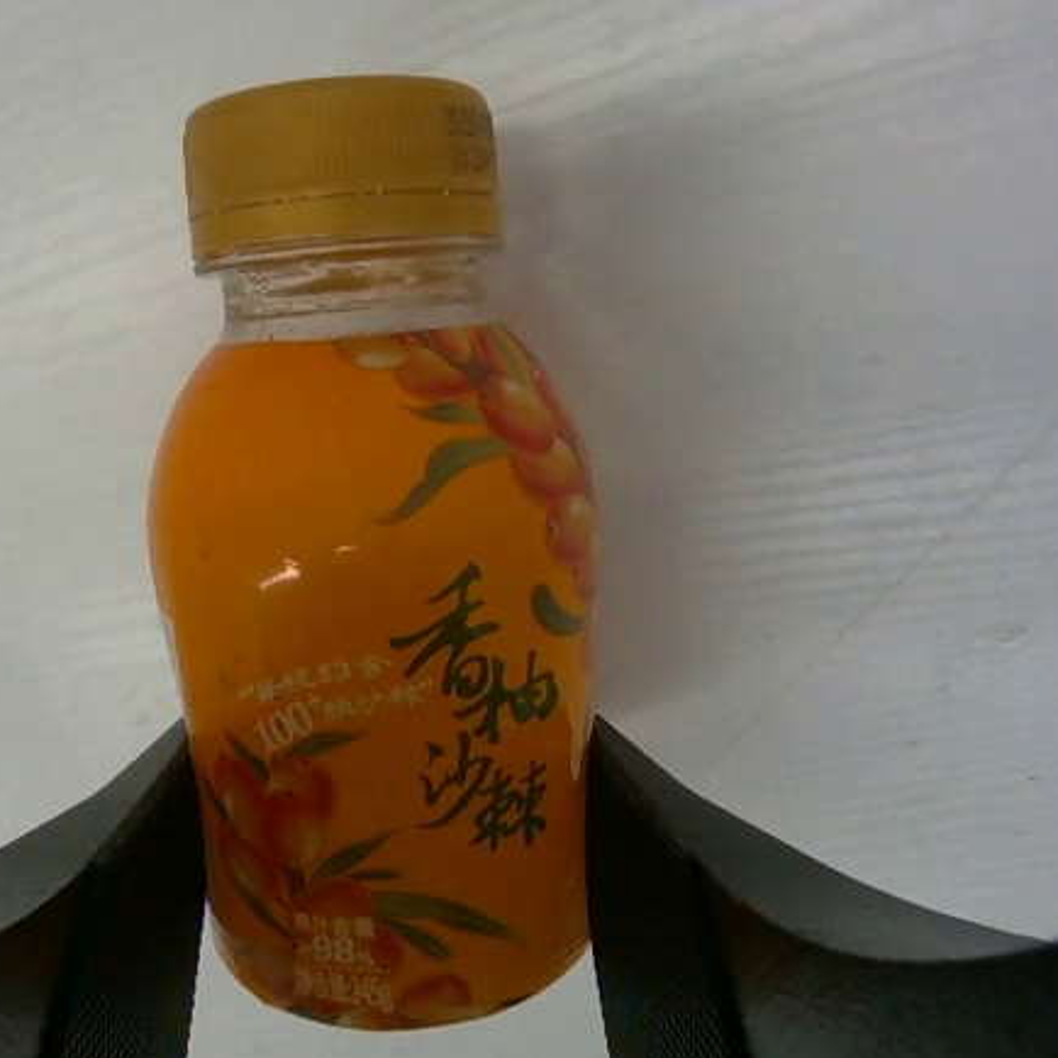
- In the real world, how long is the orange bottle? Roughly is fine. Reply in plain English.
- Taking its longest dimension, the orange bottle measures about 11 cm.
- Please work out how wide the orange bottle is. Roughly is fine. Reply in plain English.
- A gripper closing on the orange bottle needs an opening of about 6 cm.
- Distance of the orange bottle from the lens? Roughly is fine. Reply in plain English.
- The distance from the camera to the orange bottle comes out to 11 cm.
